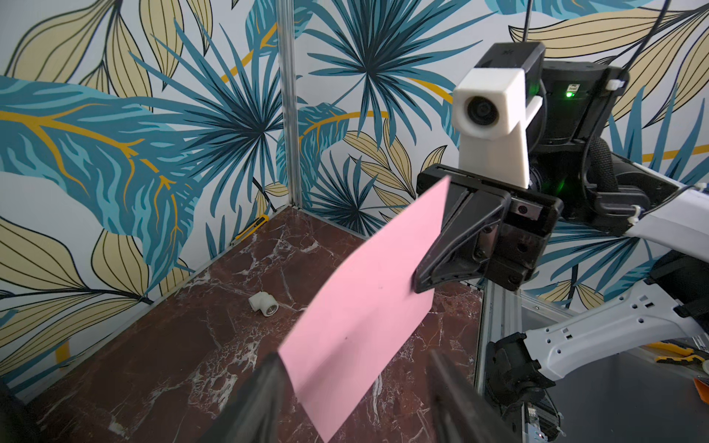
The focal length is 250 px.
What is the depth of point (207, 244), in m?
0.710
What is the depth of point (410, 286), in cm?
15.5
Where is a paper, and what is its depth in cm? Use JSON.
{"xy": [355, 325], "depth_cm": 12.1}
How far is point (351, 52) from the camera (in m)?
0.644
